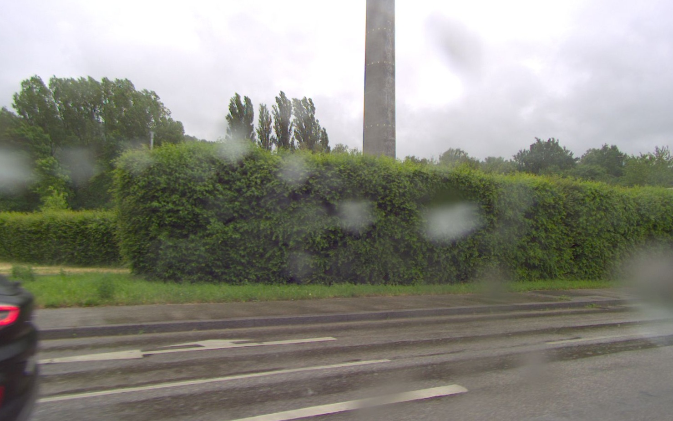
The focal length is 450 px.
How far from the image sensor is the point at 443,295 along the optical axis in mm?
12592

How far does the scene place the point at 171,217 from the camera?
1251cm

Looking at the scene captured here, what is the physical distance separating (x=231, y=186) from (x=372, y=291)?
193 inches

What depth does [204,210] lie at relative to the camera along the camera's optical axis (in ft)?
40.7

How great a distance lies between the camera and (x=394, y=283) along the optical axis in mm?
13678

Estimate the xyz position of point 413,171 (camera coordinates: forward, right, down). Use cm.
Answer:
(1453, 243, -116)

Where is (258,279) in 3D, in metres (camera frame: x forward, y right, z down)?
(12.81, -2.27, 1.91)

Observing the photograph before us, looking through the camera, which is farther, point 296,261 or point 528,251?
point 528,251

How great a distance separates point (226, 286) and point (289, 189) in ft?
11.4

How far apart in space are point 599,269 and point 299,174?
532 inches

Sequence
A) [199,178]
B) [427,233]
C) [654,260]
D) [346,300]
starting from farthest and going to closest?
[654,260] > [427,233] > [199,178] > [346,300]

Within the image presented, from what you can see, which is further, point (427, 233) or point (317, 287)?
point (427, 233)

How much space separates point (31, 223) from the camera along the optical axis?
22305 millimetres

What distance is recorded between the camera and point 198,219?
40.6ft

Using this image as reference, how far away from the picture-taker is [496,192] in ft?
53.1

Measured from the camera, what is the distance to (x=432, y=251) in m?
14.6

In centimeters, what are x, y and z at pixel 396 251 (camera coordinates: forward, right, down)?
(1418, 186, 123)

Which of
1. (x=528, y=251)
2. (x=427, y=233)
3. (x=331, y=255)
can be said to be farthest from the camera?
(x=528, y=251)

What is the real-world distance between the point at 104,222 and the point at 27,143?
70.1 m

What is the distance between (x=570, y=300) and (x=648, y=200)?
11.0m

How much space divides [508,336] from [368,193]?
708cm

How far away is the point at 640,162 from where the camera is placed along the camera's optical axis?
72.4 meters

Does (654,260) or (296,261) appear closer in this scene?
(296,261)
